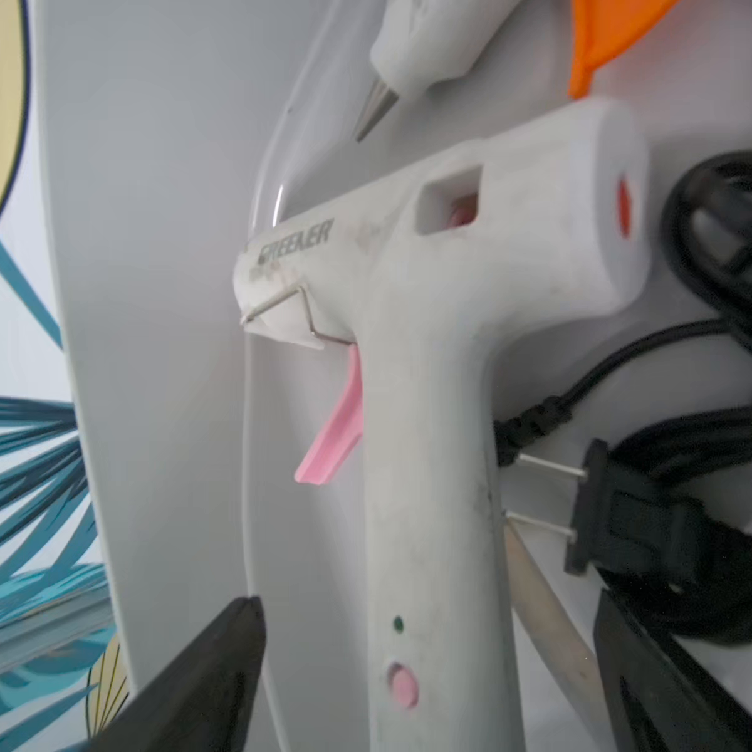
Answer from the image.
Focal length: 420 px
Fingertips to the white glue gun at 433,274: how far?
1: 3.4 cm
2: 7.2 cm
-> 2
